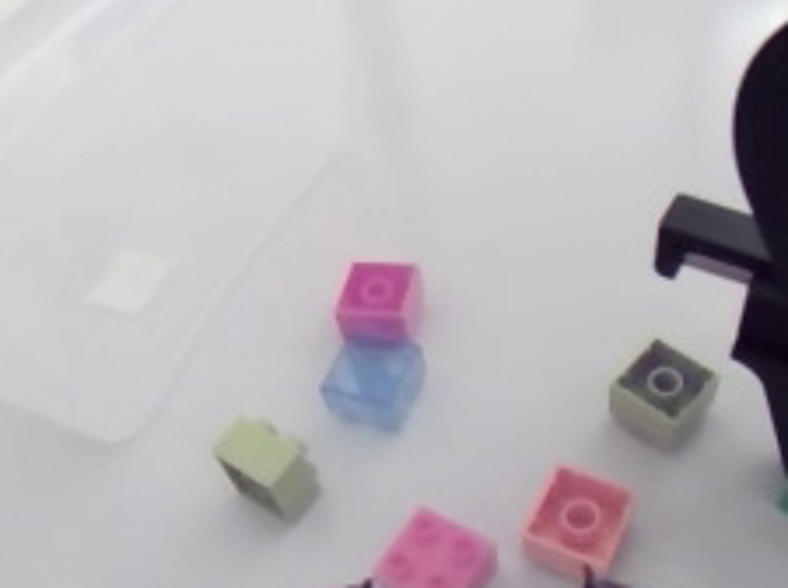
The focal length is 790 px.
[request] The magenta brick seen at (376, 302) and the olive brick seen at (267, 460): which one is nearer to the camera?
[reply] the olive brick
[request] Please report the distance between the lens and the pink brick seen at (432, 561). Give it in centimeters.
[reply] about 26.8 cm
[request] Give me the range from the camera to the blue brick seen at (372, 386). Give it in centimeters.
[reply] about 31.2 cm
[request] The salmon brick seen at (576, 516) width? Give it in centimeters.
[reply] about 3.3 cm
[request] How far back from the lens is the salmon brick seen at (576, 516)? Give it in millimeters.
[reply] about 277 mm
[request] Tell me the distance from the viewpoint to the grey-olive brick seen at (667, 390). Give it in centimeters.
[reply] about 31.1 cm
